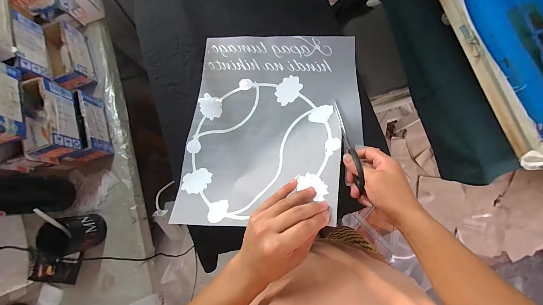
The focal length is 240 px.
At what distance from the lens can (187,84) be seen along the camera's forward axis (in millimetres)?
485

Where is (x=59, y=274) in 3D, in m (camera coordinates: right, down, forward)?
(-0.516, 0.296, 0.578)

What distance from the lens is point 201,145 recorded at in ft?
1.526

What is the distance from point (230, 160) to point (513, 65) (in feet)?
1.452

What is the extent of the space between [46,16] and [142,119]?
0.344 metres

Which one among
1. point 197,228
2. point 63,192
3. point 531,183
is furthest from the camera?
point 531,183

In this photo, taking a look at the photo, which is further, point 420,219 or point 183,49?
point 183,49

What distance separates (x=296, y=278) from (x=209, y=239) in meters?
0.210

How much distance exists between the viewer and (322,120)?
0.436m

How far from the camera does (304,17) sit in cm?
50.2

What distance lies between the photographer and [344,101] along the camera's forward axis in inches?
17.59

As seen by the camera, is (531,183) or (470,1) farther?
(531,183)

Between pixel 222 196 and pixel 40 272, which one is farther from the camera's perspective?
pixel 40 272

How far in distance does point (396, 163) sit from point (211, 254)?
38.9 cm

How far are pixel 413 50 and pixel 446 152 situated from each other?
228 mm

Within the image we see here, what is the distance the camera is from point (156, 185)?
70.0cm

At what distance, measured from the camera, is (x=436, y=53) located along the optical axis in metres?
0.466

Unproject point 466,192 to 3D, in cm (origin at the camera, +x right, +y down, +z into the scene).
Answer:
(100.6, 20.9, 123.0)

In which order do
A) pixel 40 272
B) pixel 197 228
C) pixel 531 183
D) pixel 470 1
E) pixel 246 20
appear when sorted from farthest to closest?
pixel 531 183 > pixel 40 272 > pixel 246 20 > pixel 197 228 > pixel 470 1

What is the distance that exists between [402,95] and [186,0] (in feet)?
1.719

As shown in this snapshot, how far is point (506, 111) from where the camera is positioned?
0.344m

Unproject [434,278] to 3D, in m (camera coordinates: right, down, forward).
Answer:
(0.203, 0.157, 0.297)

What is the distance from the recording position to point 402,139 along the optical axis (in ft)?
4.302
